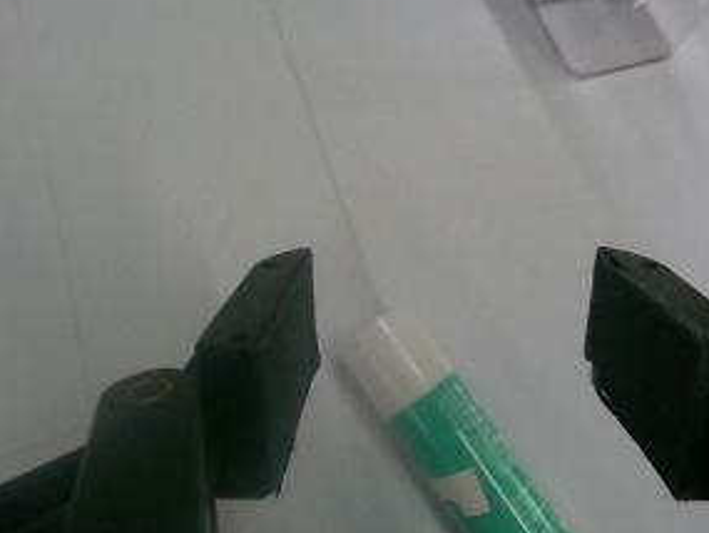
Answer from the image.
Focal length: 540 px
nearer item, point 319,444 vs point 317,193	point 319,444
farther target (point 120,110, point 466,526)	point 120,110
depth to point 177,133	0.203 m
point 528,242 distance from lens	0.199 m
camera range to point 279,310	0.079 m
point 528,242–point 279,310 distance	0.143 m
